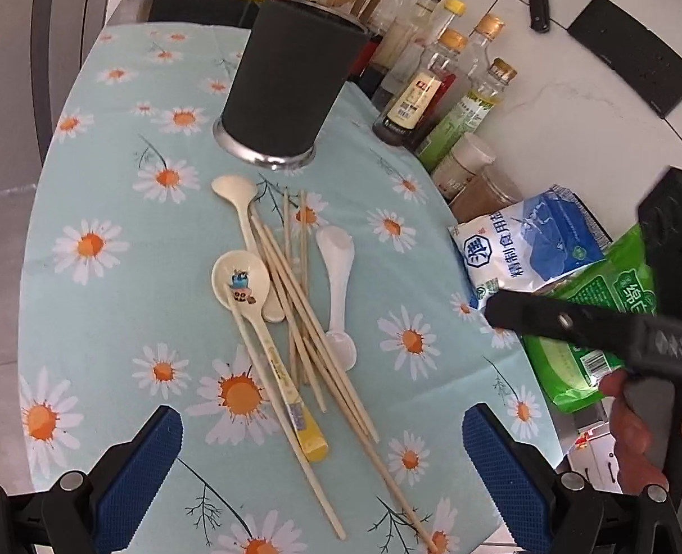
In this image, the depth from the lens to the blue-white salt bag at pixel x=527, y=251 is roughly 35.9 cm.
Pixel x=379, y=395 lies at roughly 25.1 cm from the camera.
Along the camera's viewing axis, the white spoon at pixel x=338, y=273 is 28.1 cm out.
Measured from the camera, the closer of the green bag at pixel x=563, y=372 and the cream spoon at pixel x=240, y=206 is the cream spoon.
